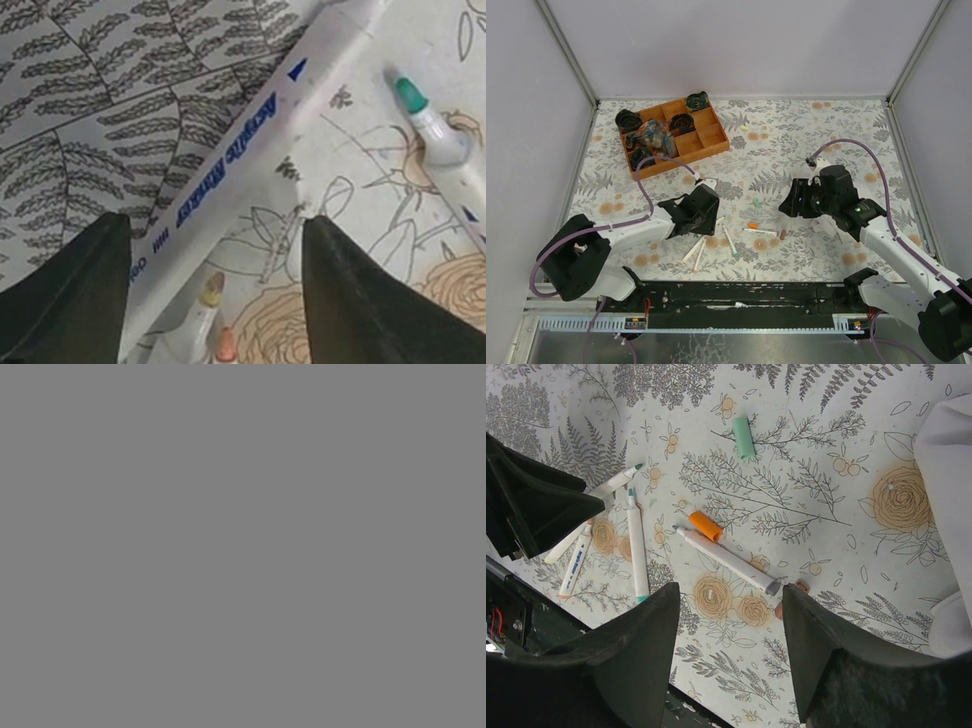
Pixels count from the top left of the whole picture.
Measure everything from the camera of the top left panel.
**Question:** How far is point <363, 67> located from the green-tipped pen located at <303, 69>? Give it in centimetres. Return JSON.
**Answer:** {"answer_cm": 1.7}

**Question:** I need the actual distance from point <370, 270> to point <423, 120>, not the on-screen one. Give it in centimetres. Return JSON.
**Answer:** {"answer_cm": 5.0}

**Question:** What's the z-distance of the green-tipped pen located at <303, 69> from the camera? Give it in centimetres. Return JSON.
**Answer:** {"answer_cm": 14.1}

